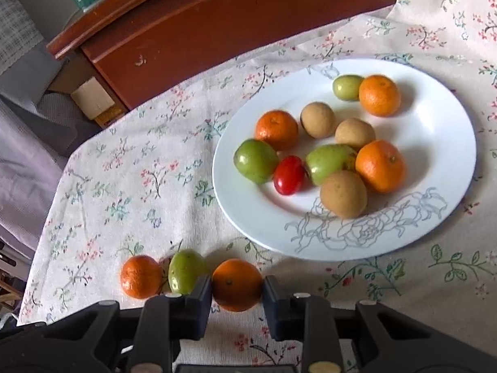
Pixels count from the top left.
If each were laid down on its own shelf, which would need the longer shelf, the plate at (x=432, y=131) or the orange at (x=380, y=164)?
the plate
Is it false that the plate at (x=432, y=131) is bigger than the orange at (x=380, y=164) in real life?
no
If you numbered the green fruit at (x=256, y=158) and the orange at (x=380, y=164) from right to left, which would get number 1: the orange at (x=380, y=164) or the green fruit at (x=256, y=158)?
the orange
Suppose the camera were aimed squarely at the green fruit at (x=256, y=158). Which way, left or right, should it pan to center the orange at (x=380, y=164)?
right
